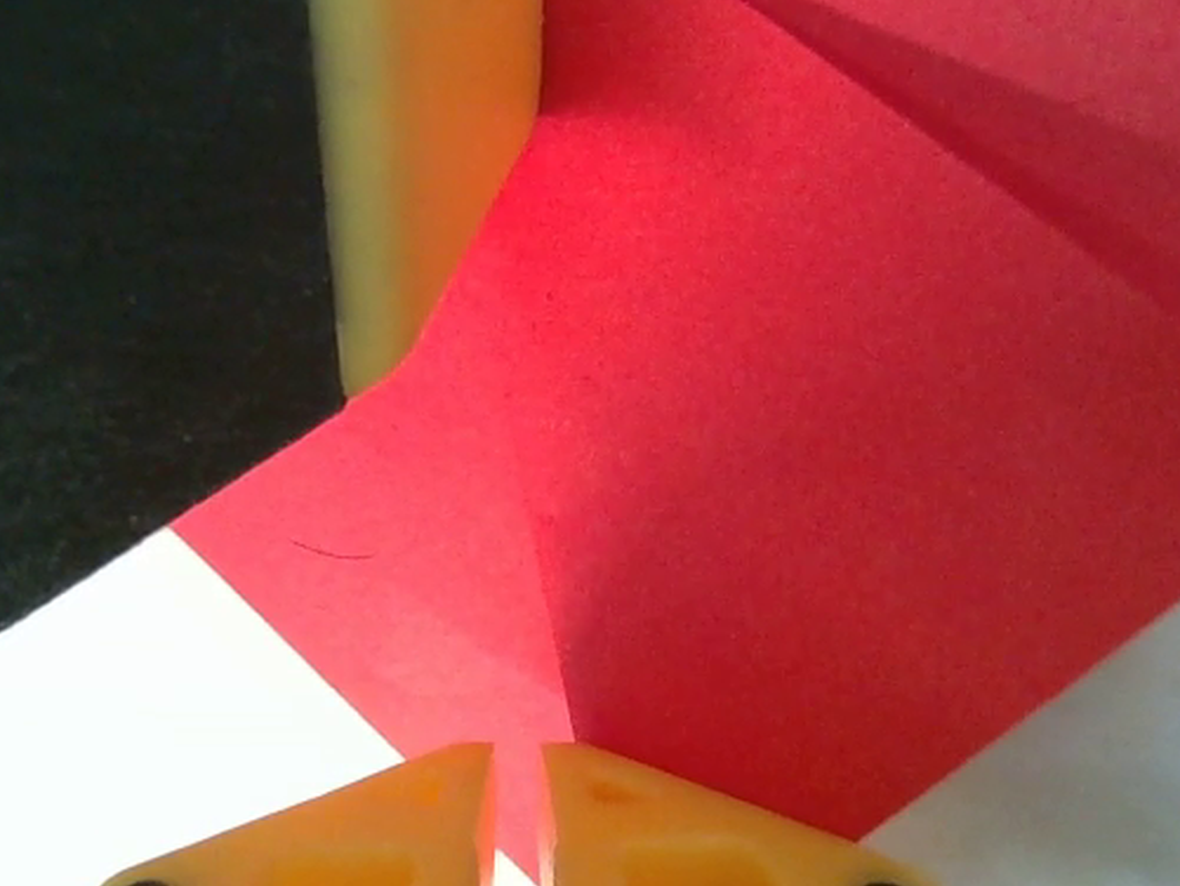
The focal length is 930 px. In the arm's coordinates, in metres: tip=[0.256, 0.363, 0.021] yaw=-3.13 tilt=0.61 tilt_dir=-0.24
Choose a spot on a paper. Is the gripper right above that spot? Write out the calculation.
Paper: pixel (820, 448)
Spot straight below the gripper: (572, 732)
Offset right in the picture ≈ 0.024 m
Offset up in the picture ≈ 0.037 m
Picture right, in the arm's axes = (cos(yaw), sin(yaw)) = (cos(-3.13), sin(-3.13)) = (-1.000, -0.012)
Picture up, in the arm's axes = (-sin(yaw), cos(yaw)) = (0.012, -1.000)
Move = offset right * picture right + offset up * picture up = 0.024 * (-1.000, -0.012) + 0.037 * (0.012, -1.000) = (-0.024, -0.037) m
Goal = tip + move = (0.256, 0.363) + (-0.024, -0.037) = (0.232, 0.326) m
Length of the move = sqrt((-0.024)^2 + (-0.037)^2) = 0.044 m
Lined up (within 0.02 m)? 0.044 >= 0.02, so no
